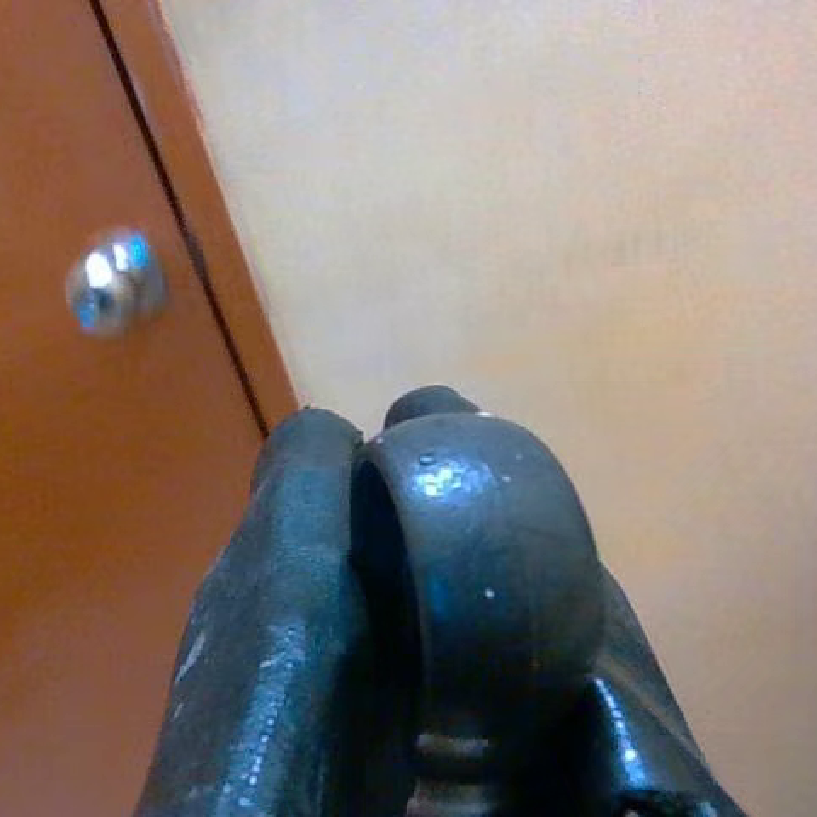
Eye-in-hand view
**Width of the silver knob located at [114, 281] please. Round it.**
Approximately 3 in

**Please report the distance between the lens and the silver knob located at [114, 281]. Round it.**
Approximately 22 in

